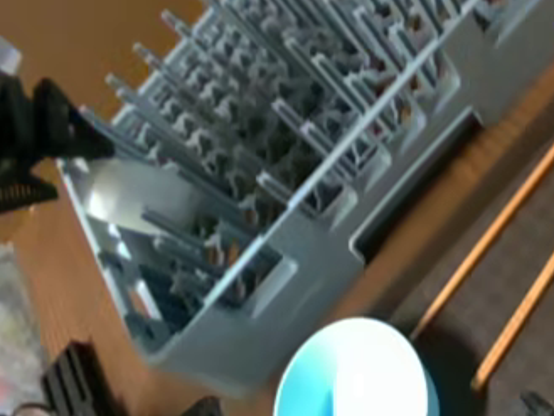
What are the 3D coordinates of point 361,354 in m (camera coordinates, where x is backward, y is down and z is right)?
(-0.391, 0.107, 0.062)

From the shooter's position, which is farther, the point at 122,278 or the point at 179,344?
the point at 122,278

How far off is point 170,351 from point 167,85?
473 mm

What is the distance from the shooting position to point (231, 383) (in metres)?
0.453

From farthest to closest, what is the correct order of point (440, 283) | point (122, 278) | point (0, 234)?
point (0, 234), point (122, 278), point (440, 283)

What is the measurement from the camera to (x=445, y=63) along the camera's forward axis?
39.8 centimetres

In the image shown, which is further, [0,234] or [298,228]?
[0,234]

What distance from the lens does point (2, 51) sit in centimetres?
49.0

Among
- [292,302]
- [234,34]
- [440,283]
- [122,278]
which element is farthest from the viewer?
[234,34]

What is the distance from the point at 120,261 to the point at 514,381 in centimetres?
36.6

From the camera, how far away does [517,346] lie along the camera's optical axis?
0.340 meters

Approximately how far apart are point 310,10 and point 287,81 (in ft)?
0.301

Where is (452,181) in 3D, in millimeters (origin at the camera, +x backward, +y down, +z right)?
(-439, -23, 145)

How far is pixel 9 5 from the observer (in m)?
0.801

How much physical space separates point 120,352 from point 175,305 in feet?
0.444

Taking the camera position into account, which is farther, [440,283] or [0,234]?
[0,234]

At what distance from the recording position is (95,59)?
2.885 feet

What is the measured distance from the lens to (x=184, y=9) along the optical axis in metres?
0.903

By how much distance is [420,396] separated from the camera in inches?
12.73

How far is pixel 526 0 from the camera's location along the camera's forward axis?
1.316 feet

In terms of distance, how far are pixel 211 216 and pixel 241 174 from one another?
0.055 meters

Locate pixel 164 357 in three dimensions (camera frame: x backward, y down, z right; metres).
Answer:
(-0.412, 0.111, -0.081)

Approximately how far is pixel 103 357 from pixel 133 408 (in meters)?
0.093
